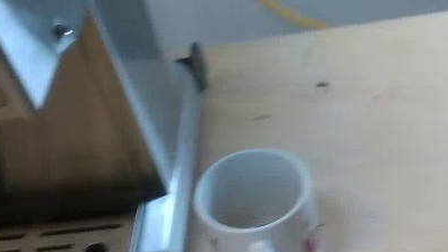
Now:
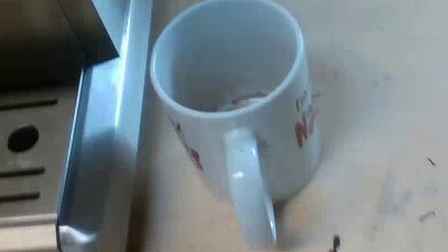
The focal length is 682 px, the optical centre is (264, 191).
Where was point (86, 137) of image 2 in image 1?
[143, 251]
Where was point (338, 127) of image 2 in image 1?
[338, 247]
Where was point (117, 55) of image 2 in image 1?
[166, 193]
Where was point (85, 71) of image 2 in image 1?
[144, 203]
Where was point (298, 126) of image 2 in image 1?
[307, 241]
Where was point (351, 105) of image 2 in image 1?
[348, 232]
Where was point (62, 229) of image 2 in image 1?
out of view
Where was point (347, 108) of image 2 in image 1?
[345, 233]
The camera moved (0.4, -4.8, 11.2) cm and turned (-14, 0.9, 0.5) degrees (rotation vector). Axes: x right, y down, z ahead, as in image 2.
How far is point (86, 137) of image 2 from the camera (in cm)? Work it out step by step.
In image 1: (143, 251)
Lens distortion: small
Corrected for the turn = (143, 251) rotated by (14, -0.9, -0.5) degrees = (131, 84)
Shift in y = 84 - 137 = -53 px
Pixels from centre = 84 - 191 = -107 px
Depth = (focal length * move down - pixels from centre * move ahead) / shift = (682 * (-4.8) - (-107) * 11.2) / (-53) = (-3273.6 - (-1198.4)) / (-53) = -2075.2 / (-53) = 39.2 cm
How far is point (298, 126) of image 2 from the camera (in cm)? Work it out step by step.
In image 1: (307, 241)
Lens distortion: small
Corrected for the turn = (307, 241) rotated by (14, -0.9, -0.5) degrees = (296, 73)
Shift in y = 73 - 126 = -53 px
Pixels from centre = 73 - 191 = -118 px
Depth = (focal length * move down - pixels from centre * move ahead) / shift = (682 * (-4.8) - (-118) * 11.2) / (-53) = (-3273.6 - (-1321.6)) / (-53) = -1952 / (-53) = 36.8 cm
